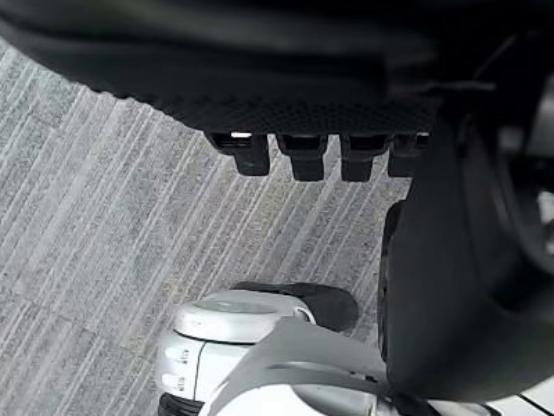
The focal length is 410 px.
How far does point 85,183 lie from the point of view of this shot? 617 mm.
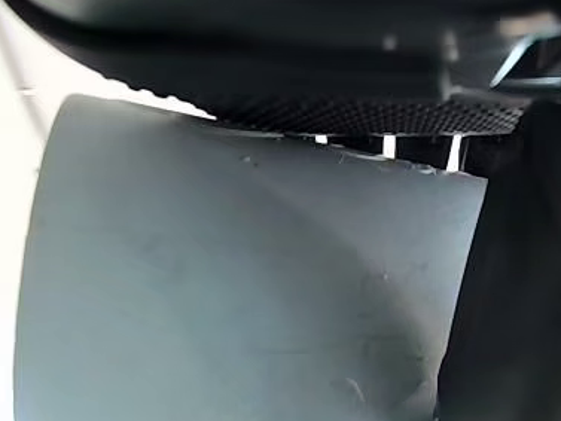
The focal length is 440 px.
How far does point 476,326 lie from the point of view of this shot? 58 mm.
